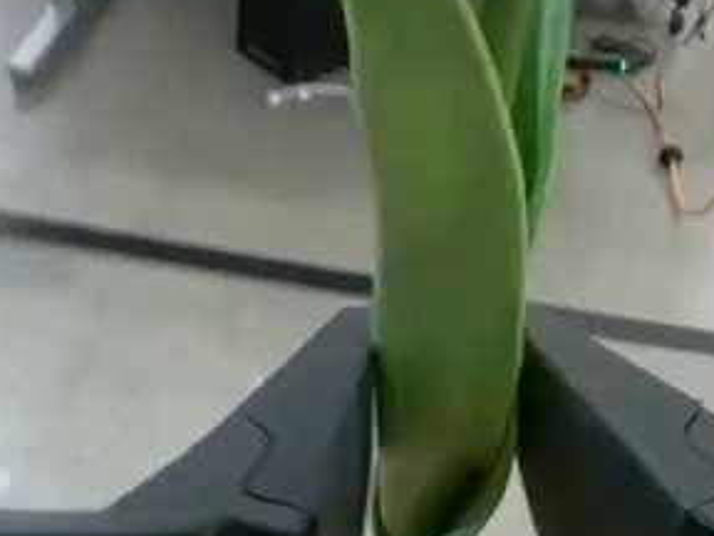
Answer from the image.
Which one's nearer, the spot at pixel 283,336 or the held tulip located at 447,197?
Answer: the held tulip located at 447,197
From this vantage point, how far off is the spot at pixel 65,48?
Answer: 2.18 m
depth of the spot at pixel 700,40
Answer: 2.79 m
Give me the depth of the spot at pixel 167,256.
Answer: 1.66 m
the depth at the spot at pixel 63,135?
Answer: 1.91 m
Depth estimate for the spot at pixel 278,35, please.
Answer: 2.15 m
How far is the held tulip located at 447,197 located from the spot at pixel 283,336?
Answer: 1.49 m
